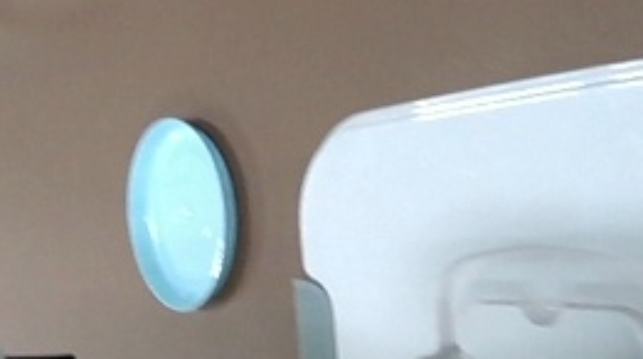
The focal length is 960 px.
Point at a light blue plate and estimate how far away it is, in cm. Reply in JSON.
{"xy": [181, 210], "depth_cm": 93.3}
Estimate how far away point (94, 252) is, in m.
1.116
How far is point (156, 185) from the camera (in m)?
0.975
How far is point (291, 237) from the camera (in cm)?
79.8
